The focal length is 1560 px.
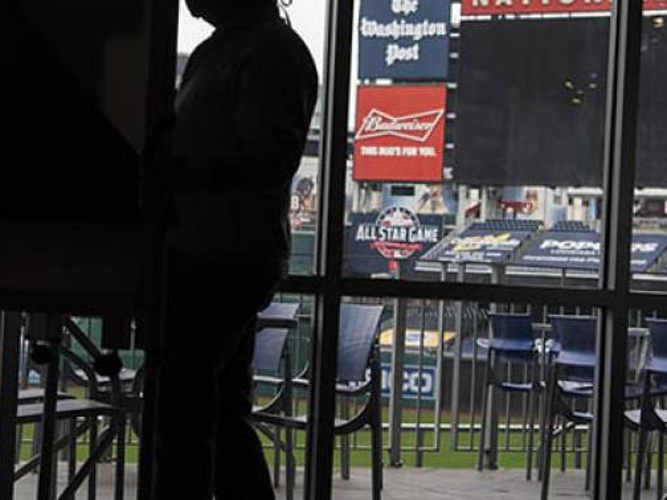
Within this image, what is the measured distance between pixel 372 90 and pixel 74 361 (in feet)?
3.69

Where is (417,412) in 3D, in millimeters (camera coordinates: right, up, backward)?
(263, -507, -4876)

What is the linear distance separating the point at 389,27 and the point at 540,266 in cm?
80

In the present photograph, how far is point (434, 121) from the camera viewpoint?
443 centimetres

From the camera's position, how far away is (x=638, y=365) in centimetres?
509

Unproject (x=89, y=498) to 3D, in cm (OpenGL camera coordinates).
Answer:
(-66, -67, -419)

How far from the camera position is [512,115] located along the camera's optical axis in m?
4.52

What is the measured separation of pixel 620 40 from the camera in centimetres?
449

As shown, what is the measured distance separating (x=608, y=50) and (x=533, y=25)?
23cm

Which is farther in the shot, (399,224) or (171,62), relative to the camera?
(399,224)

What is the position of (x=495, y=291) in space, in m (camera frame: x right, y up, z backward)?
(0.45, -0.12, -4.34)

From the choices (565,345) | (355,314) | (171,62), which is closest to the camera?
(171,62)

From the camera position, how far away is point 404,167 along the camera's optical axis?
440cm

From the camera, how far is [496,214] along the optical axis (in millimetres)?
4477

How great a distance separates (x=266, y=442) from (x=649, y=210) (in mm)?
1299

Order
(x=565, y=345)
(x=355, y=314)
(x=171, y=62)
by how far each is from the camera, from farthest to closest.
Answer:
(x=565, y=345) → (x=355, y=314) → (x=171, y=62)

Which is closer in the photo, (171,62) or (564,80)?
(171,62)

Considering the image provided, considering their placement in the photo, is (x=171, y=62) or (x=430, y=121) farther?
(x=430, y=121)

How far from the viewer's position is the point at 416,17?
441cm

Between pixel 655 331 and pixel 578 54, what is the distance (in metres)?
1.01

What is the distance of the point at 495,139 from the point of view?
4.50m

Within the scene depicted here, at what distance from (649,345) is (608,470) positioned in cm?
75

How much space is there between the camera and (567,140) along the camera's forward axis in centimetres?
454
